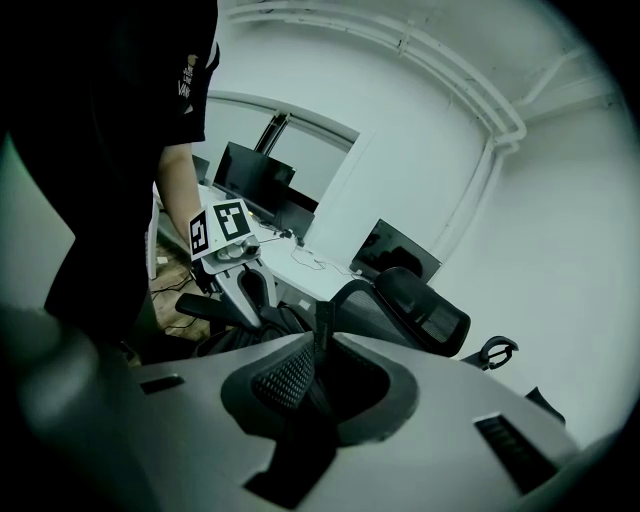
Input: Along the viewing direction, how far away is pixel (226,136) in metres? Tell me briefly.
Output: Its depth is about 1.24 meters.
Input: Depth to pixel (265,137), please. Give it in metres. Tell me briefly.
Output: 1.28 meters.
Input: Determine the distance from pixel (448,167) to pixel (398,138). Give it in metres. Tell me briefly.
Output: Roughly 0.56 meters.
